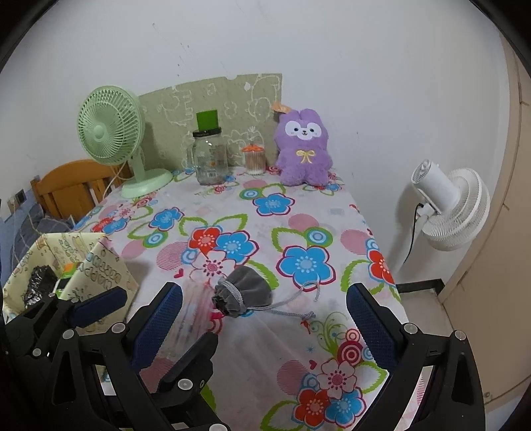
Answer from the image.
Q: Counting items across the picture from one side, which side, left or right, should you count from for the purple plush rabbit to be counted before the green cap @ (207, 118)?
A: Right
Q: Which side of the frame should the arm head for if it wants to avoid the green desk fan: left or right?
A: Right
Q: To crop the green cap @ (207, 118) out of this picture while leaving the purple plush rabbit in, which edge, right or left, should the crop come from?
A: Left
